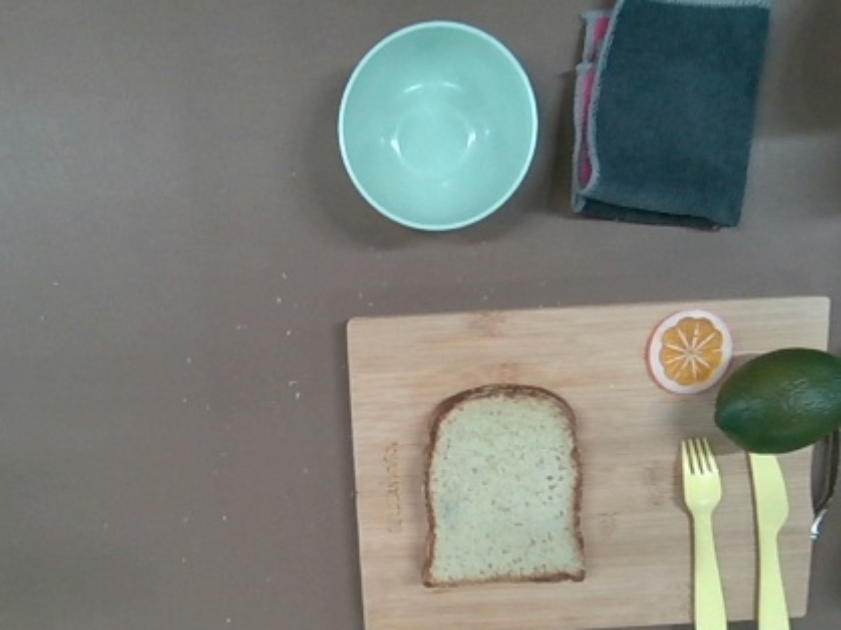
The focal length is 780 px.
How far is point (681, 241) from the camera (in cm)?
53.0
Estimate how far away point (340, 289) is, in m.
0.54
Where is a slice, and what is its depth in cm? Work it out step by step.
Location: (502, 484)
Edge pixels: (499, 386), (504, 582)
Span in the image = √((504 - 499)² + (582 - 386)²) = 196 px
Actual span ≈ 14.6 cm
Depth = focal length × actual span / span in the image = 780 × 14.6 / 196 = 58.1 cm
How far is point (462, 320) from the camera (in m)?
0.53
